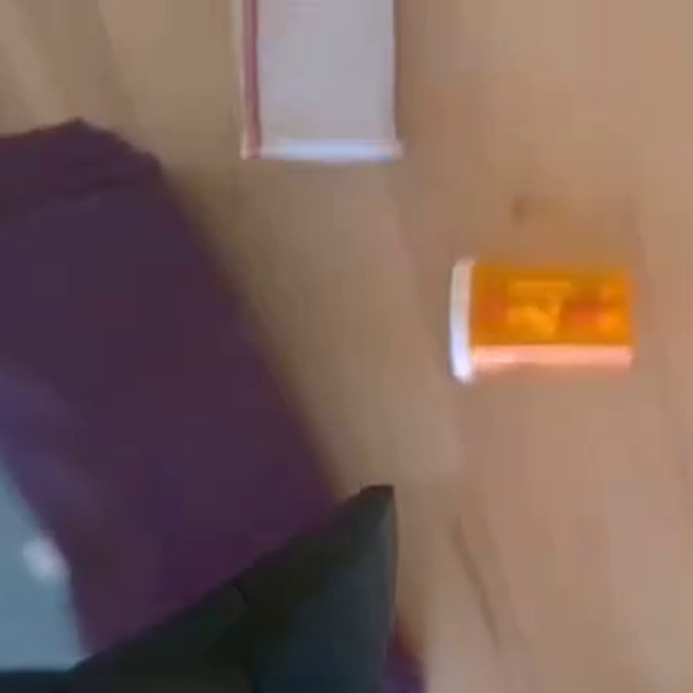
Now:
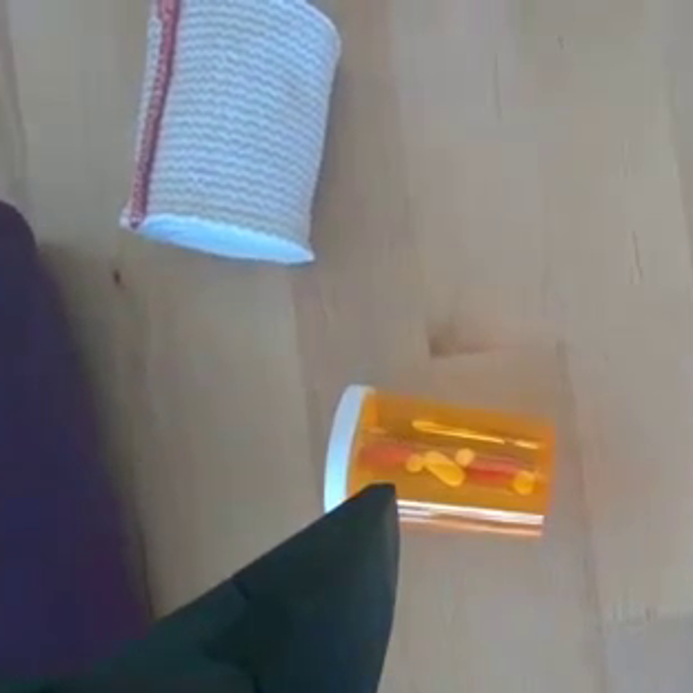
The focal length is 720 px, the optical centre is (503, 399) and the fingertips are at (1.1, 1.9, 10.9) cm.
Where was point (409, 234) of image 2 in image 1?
[481, 114]
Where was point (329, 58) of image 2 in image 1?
out of view
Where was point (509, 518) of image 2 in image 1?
[599, 353]
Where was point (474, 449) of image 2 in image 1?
[563, 301]
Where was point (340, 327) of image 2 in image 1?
[434, 207]
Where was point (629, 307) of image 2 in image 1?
[686, 153]
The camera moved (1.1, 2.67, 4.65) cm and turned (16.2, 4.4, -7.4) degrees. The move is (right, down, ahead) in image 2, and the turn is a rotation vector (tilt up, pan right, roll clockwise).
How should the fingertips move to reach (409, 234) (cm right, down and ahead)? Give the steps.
In image 1: (481, 114)
Lens distortion: small
Corrected for the turn = (481, 114) rotated by (-16.2, -4.4, 7.4) degrees = (451, 326)
Shift in y = 326 - 234 = 92 px
Pixels from centre = 326 - 399 = -73 px
Depth = (focal length * move down - pixels from centre * move ahead) / shift = (720 * 2.67 - (-73) * 4.65) / 92 = (1922.4 - (-339.45)) / 92 = 2261.85 / 92 = 24.6 cm
Right of the camera = (x - centre x) * depth / focal length = (409 - 503) * 24.6 / 720 = -3.2 cm
Down from the camera = (y - centre y) * depth / focal length = (234 - 399) * 24.6 / 720 = -5.6 cm
From the fingertips = (right, down, depth) - fingertips = (-3.2, -5.6, 24.6) - (1.1, 1.9, 10.9) = (-4.3, -7.5, 13.7) cm
If I closed now, would that point be between the fingertips? no
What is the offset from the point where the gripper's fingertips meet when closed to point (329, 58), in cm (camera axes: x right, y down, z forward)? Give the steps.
In image 1: out of view, so can't triangulate
Estimated depth: about 22.8 cm
Right of the camera = (x - centre x) * depth / focal length = (329 - 503) * 22.8 / 720 = -5.5 cm
Down from the camera = (y - centre y) * depth / focal length = (58 - 399) * 22.8 / 720 = -10.8 cm
From the fingertips = (right, down, depth) - fingertips = (-5.5, -10.8, 22.8) - (1.1, 1.9, 10.9) = (-6.6, -12.7, 11.9) cm
If I closed now, would that point be between the fingertips? no
